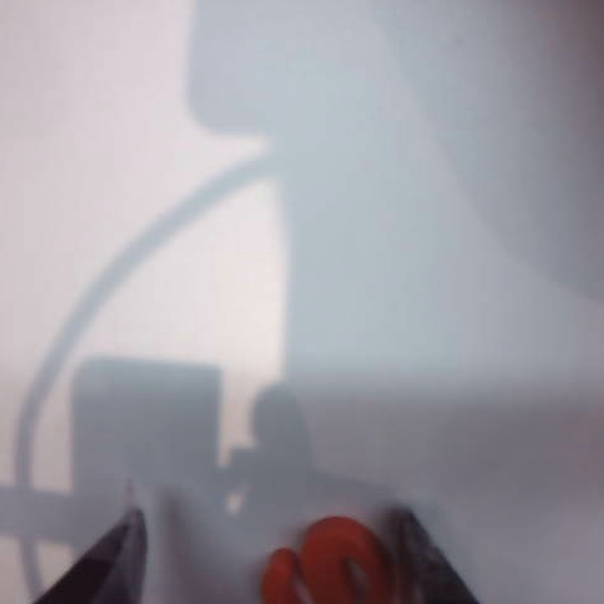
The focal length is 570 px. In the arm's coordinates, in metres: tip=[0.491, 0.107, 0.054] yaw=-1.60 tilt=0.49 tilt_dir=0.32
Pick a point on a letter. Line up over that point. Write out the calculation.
Letter: at (322, 568)
Going straight down, the gripper lands at: (286, 495)
Error right in the image ≈ 0.007 m
Error up in the image ≈ -0.011 m
Image right, in the arm's axes = (cos(yaw), sin(yaw)) = (cos(-1.60), sin(-1.60)) = (-0.029, -1.000)
Image up, in the arm's axes = (-sin(yaw), cos(yaw)) = (1.000, -0.029)
Move = error right × image right + error up × image up = 0.007 × (-0.029, -1.000) + (-0.011) × (1.000, -0.029) = (-0.011, -0.007) m
New position = tip + move = (0.491, 0.107) + (-0.011, -0.007) = (0.480, 0.100) m
Length of the move = √((-0.011)² + (-0.007)²) = 0.013 m
Lined up to begin with (within 0.02 m)? 0.013 < 0.02, so yes
